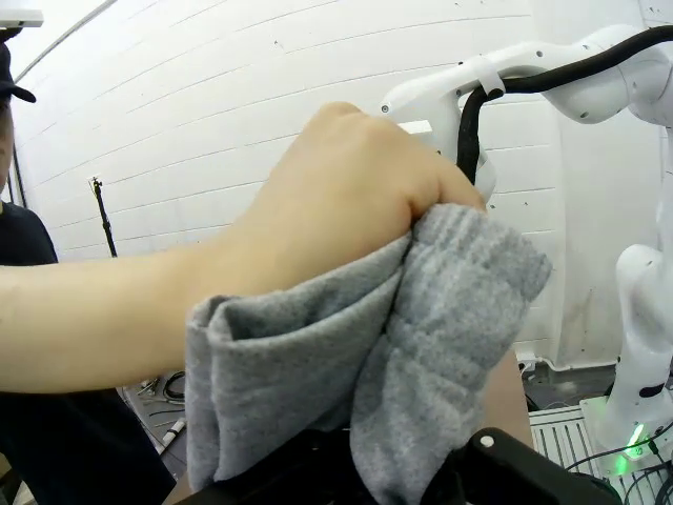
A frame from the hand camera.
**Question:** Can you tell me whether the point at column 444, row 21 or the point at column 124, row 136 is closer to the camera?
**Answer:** point at column 444, row 21

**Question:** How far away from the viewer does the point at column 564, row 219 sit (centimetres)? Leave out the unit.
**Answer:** 163

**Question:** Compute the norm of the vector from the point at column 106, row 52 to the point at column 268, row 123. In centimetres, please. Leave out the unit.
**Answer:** 128

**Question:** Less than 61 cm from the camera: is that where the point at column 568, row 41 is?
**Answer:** no

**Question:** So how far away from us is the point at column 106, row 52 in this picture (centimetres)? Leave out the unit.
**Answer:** 187

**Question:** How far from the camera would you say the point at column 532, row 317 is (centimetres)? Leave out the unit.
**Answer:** 182

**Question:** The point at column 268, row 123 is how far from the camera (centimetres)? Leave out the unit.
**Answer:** 183

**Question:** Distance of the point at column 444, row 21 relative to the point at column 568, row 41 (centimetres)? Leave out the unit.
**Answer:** 60

